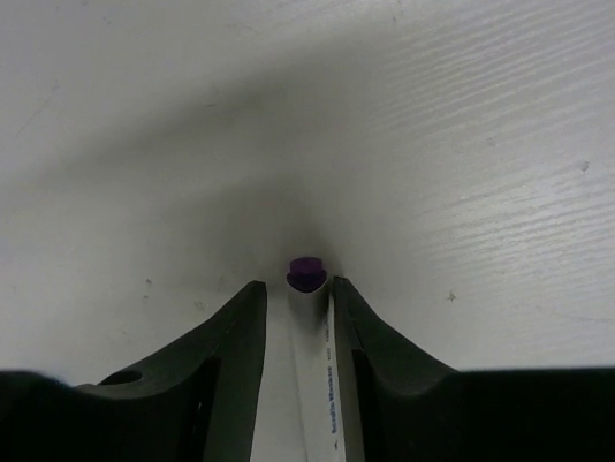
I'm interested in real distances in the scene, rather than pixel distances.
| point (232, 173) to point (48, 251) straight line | 0.073 meters |
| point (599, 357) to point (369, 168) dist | 0.109 meters |
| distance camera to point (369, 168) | 0.135 meters |
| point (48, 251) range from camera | 0.157 meters |
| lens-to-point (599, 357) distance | 0.159 meters |
